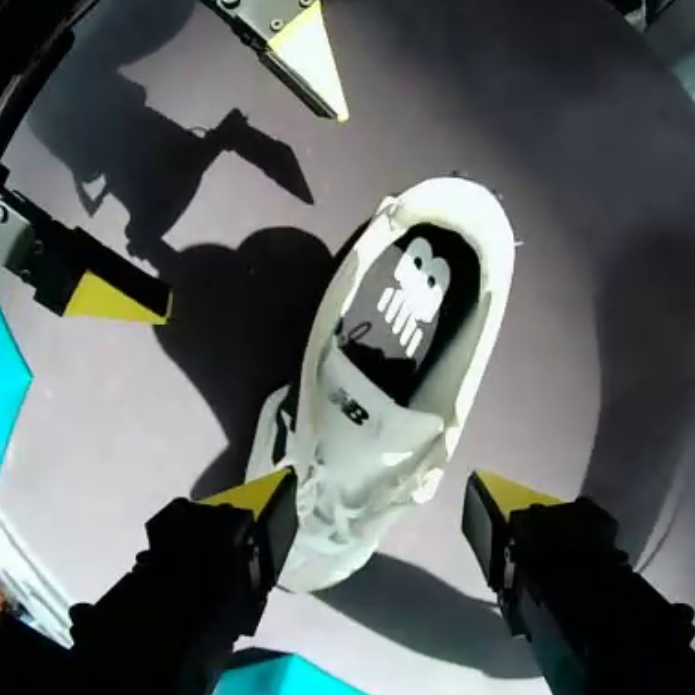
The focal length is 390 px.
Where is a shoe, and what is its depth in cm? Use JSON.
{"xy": [369, 426], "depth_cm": 15.3}
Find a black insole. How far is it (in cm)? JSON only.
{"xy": [426, 275], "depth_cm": 20.4}
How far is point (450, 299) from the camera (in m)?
0.205
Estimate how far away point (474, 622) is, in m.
0.286
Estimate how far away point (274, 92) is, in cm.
23.4
